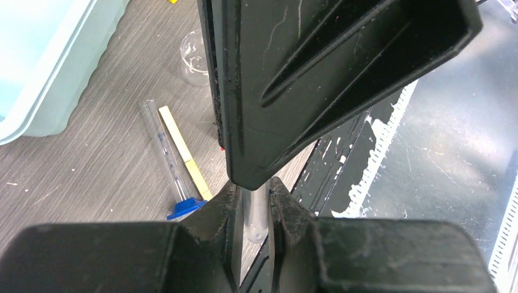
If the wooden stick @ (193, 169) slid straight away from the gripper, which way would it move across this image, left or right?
left
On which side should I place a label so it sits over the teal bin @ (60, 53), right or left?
left
